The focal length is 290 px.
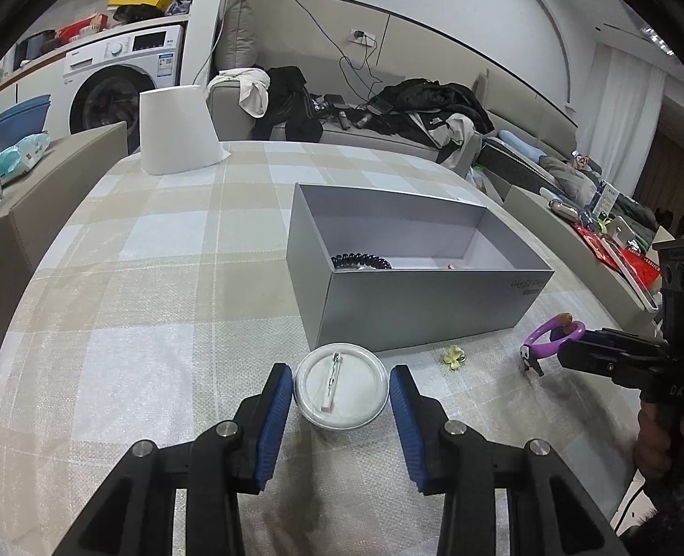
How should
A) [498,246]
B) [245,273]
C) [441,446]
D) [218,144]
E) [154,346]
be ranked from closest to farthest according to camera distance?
1. [441,446]
2. [154,346]
3. [245,273]
4. [498,246]
5. [218,144]

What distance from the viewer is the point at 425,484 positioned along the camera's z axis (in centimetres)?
5.9

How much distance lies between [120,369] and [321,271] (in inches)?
4.93

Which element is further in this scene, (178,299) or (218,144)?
(218,144)

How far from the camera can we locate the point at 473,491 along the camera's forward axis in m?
0.049

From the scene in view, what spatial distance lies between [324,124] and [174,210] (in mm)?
1117

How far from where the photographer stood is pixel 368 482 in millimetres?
110

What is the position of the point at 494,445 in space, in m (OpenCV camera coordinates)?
(0.047, 0.049, 0.069)

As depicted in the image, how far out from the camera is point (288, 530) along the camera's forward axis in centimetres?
8.5

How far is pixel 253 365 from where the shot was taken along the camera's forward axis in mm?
148

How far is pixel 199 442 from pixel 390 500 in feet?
0.303

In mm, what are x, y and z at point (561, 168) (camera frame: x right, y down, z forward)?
(1515, -800, 1498)

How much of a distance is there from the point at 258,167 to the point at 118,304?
285 mm

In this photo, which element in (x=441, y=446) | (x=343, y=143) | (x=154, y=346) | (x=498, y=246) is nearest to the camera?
(x=441, y=446)

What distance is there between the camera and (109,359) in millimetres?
123

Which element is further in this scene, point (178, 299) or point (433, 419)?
point (178, 299)

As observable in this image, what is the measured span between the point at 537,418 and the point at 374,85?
6.305 feet

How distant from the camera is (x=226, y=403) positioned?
0.416 ft

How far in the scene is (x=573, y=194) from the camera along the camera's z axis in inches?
51.46

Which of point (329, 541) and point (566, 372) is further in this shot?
point (566, 372)

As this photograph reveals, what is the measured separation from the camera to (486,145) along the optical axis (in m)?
1.915

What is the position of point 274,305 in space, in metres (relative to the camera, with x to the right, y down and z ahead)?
(-0.044, 0.018, 0.186)

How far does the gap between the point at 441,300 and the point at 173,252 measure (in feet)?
0.655
